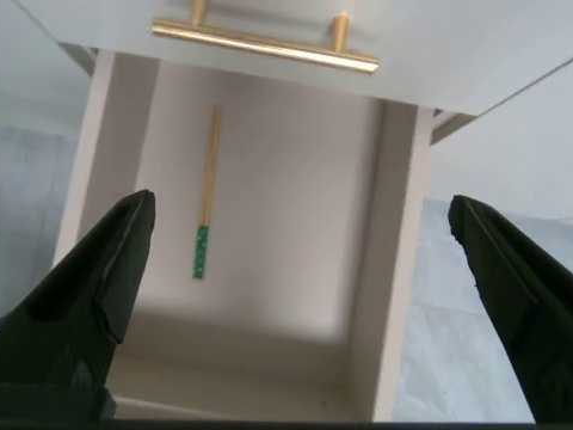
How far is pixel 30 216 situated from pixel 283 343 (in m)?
0.67

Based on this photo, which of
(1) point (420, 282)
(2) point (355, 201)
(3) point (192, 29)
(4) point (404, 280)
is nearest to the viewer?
(3) point (192, 29)

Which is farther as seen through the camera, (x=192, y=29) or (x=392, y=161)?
(x=392, y=161)

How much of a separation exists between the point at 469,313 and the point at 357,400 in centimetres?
55.8

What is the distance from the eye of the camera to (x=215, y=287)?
0.52 m

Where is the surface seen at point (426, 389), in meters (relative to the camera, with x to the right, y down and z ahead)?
(0.311, 0.389, 0.871)

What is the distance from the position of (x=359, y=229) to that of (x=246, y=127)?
210 mm

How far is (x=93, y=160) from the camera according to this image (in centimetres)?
38.4

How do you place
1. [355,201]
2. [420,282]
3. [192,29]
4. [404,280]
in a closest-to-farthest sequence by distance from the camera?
[192,29] < [404,280] < [355,201] < [420,282]

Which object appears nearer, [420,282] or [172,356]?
[172,356]

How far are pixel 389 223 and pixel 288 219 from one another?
14.8 cm

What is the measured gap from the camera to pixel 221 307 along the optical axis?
51.9cm

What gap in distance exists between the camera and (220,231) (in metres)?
0.53

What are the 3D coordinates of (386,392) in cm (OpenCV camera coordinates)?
(9.7, 17.3, 38.2)

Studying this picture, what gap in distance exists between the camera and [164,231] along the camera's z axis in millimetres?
521

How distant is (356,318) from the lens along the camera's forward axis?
20.22 inches

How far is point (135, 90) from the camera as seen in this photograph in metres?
0.45

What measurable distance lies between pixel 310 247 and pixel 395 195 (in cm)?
14.8

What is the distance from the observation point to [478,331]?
2.936 feet

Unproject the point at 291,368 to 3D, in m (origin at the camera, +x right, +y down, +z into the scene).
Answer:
(0.007, 0.205, 0.522)

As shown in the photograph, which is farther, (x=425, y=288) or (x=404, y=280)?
(x=425, y=288)

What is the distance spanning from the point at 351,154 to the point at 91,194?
1.093 feet

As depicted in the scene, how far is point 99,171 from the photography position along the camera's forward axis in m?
0.40
